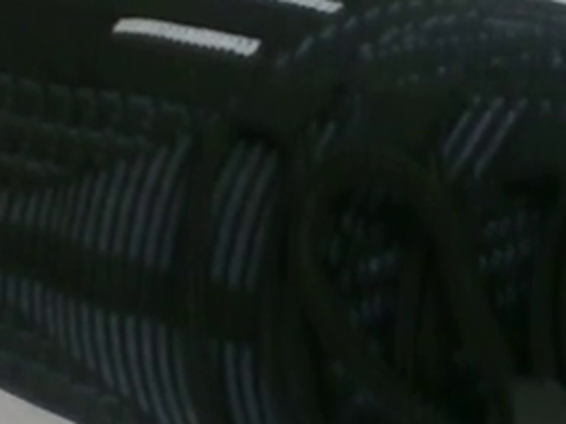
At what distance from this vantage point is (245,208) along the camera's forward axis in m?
0.167

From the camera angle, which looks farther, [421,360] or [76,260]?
[76,260]

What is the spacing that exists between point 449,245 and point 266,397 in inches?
1.37

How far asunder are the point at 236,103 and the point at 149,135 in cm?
1.5

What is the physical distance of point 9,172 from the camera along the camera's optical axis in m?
0.195

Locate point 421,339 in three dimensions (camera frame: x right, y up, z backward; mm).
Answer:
(16, -15, -150)

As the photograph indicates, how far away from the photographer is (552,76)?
15.8 centimetres

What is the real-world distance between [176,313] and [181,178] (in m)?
0.018

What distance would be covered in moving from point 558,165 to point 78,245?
0.240 ft

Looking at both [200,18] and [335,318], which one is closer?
[335,318]

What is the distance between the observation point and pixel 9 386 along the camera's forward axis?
0.217 metres

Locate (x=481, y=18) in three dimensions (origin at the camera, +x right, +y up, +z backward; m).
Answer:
(0.026, 0.026, -0.173)

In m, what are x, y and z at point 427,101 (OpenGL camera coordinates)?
(0.018, 0.014, -0.160)

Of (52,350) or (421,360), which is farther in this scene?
(52,350)

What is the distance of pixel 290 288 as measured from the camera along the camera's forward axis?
0.527ft

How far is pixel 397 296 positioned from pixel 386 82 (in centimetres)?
3.0

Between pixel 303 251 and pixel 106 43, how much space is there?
5.5 centimetres

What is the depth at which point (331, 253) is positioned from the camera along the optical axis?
0.158 m

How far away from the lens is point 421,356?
15.0 cm

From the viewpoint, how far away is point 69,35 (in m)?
0.197

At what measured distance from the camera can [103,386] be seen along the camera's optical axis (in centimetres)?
19.1
